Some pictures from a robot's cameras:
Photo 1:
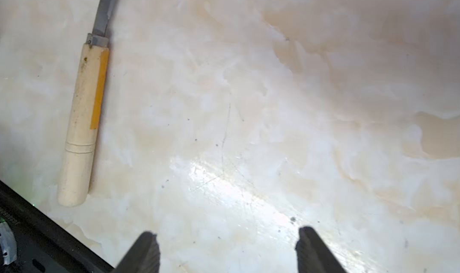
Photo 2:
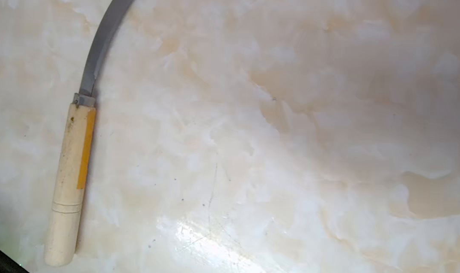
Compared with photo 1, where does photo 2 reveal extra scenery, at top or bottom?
Top

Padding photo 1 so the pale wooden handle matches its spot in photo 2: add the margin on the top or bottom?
Top

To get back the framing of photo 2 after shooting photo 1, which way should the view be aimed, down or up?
Up

